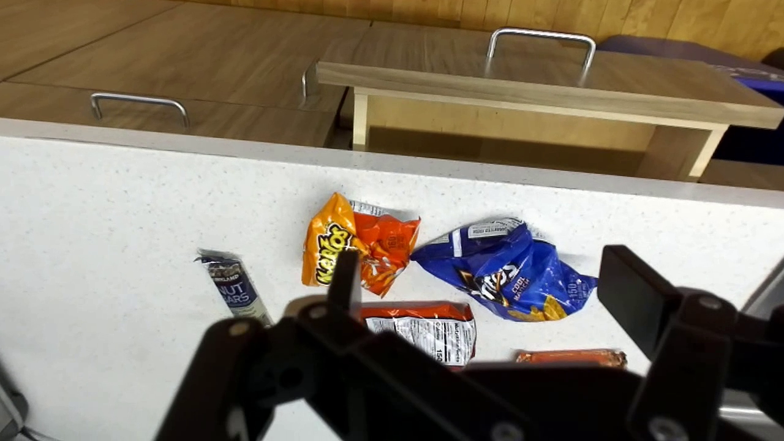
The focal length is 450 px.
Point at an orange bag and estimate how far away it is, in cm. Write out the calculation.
Location: (352, 225)
Edge pixels: (307, 234), (405, 266)
Size in pixels = √((405 - 307)² + (266 - 234)²) = 103 px
Physical size ≈ 9.8 cm
Distance = focal length × physical size / size in pixels = 450 × 9.8 / 103 = 42.8 cm
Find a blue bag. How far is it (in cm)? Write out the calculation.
Location: (488, 259)
Edge pixels: (451, 232), (577, 310)
Size in pixels = √((577 - 451)² + (310 - 232)²) = 148 px
Physical size ≈ 13.4 cm
Distance = focal length × physical size / size in pixels = 450 × 13.4 / 148 = 40.7 cm
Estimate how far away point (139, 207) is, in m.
0.441
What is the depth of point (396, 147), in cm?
56.1
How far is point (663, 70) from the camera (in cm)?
47.8
